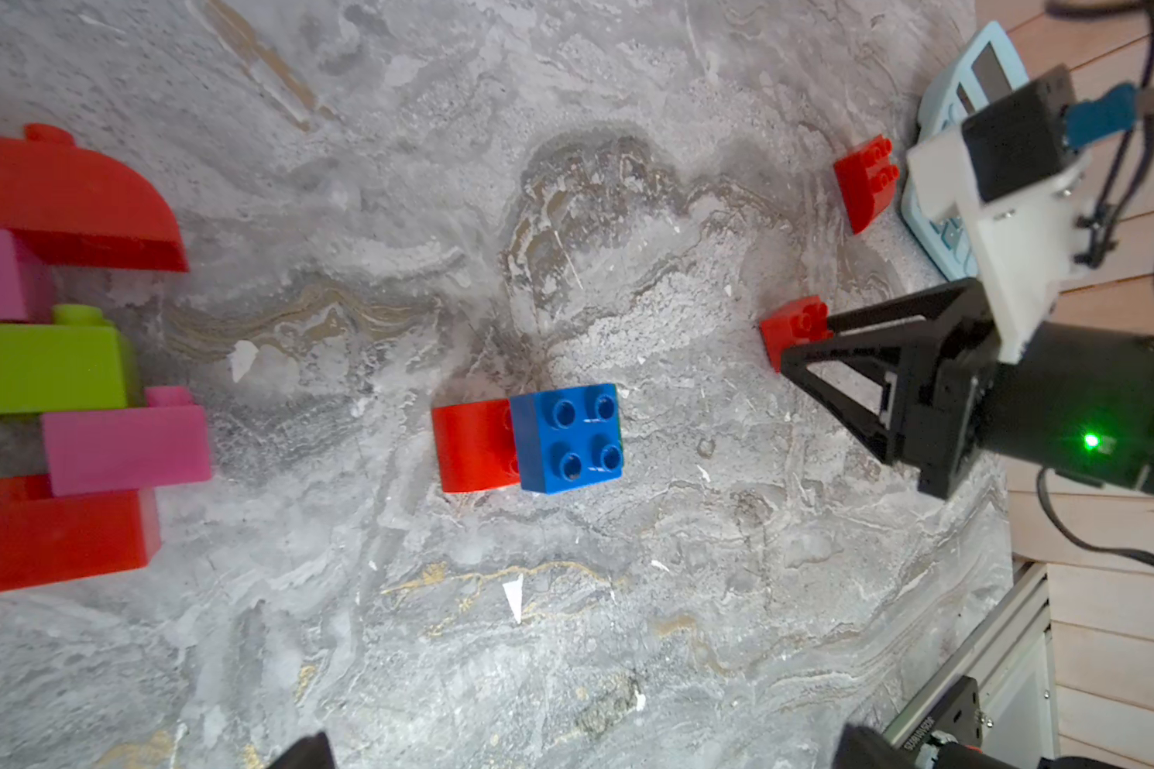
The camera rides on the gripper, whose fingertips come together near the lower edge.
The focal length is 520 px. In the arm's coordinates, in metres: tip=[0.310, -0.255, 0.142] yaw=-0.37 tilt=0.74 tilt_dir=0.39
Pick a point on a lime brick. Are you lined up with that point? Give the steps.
Lime brick: at (6, 368)
Spot straight below the gripper: (401, 605)
Error right in the image ~ -0.097 m
Error up in the image ~ 0.072 m
Image right, in the arm's axes = (cos(yaw), sin(yaw)) = (cos(-0.37), sin(-0.37)) = (0.932, -0.362)
Image up, in the arm's axes = (-sin(yaw), cos(yaw)) = (0.362, 0.932)
Move = error right * image right + error up * image up = -0.097 * (0.932, -0.362) + 0.072 * (0.362, 0.932) = (-0.064, 0.102) m
Goal = tip + move = (0.310, -0.255) + (-0.064, 0.102) = (0.246, -0.153) m
Distance to move = sqrt((-0.064)**2 + 0.102**2) = 0.120 m
Lined up (within 0.02 m)? 0.120 >= 0.02, so no
